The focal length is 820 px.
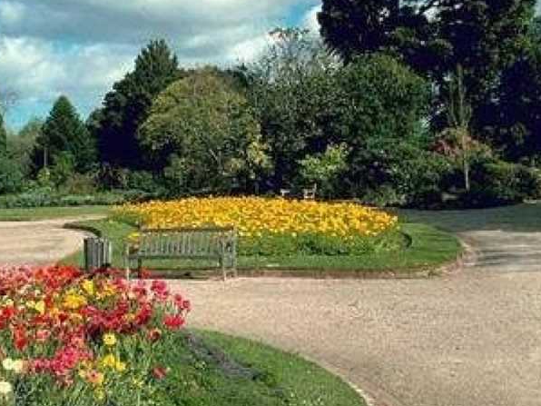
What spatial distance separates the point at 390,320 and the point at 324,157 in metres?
22.0

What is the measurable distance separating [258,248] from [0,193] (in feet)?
113

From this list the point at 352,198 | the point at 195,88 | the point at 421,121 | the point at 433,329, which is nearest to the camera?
the point at 433,329

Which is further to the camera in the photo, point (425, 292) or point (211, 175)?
point (211, 175)

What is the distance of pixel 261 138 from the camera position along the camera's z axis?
3361 centimetres

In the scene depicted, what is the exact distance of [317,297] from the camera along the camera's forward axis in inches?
463

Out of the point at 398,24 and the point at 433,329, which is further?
the point at 398,24

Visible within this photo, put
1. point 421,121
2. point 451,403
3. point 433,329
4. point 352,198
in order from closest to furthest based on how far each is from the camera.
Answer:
1. point 451,403
2. point 433,329
3. point 352,198
4. point 421,121

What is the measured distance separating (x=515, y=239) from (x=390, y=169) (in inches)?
512

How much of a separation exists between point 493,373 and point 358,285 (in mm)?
5100

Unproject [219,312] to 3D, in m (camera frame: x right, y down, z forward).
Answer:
(-0.69, 1.47, 11.03)

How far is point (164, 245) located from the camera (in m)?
13.9

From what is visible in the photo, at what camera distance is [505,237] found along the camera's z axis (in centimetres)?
1818

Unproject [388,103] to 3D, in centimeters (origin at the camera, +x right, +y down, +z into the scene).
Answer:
(466, -390, 3258)

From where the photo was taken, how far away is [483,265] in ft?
46.6

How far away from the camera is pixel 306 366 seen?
7.86m

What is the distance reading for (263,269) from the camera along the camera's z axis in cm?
1398

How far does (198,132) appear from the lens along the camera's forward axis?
1415 inches

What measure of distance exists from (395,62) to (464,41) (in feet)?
25.4

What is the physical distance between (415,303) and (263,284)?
112 inches

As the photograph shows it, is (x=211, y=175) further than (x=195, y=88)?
No

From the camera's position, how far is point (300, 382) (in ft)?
23.6

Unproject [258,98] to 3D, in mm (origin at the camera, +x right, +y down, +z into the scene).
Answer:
(-508, -4314, 34061)
